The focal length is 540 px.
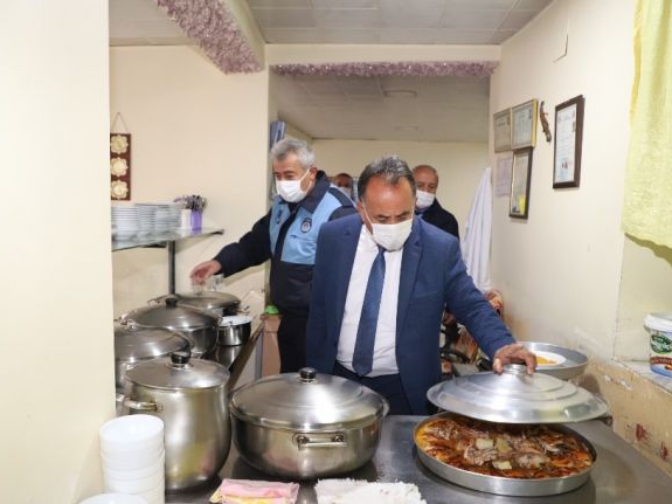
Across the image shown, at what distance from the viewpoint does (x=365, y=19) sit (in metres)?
3.14

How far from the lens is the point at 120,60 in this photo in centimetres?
367

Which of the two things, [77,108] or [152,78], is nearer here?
[77,108]

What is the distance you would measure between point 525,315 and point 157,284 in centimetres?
245

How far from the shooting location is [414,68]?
12.0ft

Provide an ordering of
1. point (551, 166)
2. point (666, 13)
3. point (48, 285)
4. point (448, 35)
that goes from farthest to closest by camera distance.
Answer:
point (448, 35) → point (551, 166) → point (666, 13) → point (48, 285)

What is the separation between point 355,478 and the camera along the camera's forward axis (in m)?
1.20

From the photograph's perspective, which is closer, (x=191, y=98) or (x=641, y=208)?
(x=641, y=208)

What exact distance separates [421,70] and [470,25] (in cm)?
50

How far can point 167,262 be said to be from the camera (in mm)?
3735

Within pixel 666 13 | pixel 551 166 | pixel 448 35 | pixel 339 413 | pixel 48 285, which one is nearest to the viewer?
pixel 48 285

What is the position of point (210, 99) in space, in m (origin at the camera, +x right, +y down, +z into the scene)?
(-0.85, -1.03, 3.65)

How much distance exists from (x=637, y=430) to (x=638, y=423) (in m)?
0.03

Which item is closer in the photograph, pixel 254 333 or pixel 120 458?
pixel 120 458

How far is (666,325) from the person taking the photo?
178 cm

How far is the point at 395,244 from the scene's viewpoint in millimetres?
1786

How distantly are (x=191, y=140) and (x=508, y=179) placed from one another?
2.12 meters

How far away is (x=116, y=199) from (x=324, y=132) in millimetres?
4622

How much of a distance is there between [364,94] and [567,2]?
2629 mm

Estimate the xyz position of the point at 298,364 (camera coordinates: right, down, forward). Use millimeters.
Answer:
(-191, 572, 2743)

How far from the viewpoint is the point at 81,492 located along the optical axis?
101 cm

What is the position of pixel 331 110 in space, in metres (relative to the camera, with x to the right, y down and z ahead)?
(-0.05, -1.56, 5.96)

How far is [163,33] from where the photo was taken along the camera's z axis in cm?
337
